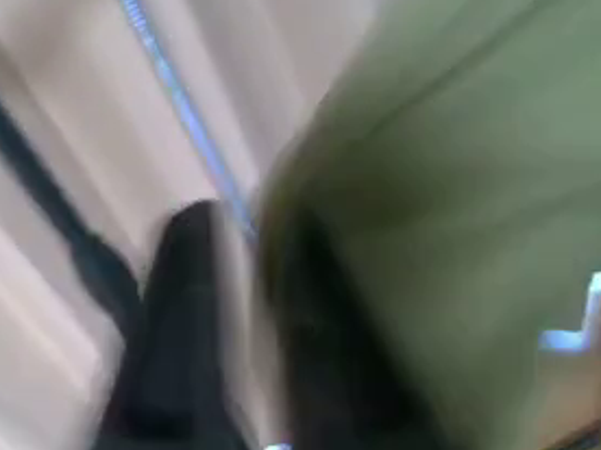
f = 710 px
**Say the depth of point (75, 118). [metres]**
0.602 m

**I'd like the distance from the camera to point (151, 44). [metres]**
0.593 m

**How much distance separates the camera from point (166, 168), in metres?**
0.682 m

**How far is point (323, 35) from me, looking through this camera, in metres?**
0.671 m

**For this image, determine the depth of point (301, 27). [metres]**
0.648 m

